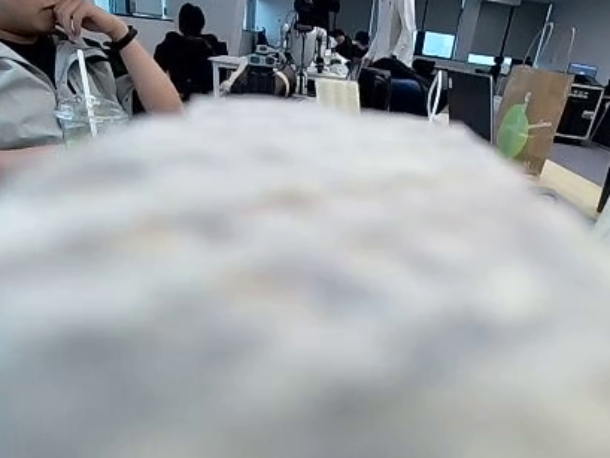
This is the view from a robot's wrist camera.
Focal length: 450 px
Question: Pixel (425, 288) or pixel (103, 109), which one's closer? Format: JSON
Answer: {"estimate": "pixel (425, 288)"}

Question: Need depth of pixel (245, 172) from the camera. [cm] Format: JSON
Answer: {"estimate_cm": 6.5}

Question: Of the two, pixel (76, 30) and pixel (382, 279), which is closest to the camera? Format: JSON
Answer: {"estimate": "pixel (382, 279)"}

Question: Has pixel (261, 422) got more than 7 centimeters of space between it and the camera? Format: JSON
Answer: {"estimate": false}

